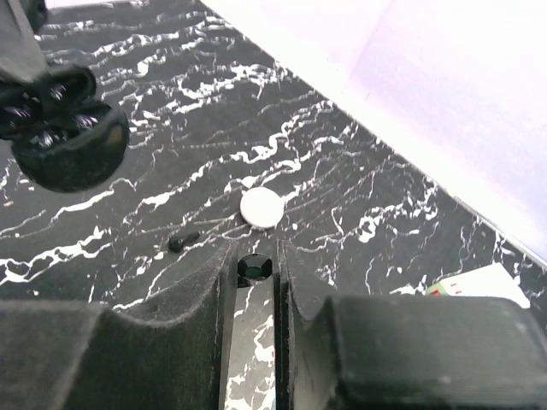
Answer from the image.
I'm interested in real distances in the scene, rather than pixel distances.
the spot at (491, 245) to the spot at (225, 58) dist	20 inches
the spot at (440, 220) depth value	19 inches
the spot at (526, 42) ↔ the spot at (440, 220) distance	10 inches
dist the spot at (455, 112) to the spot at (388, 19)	7 inches
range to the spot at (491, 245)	19 inches
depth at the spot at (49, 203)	13 inches
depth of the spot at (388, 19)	20 inches
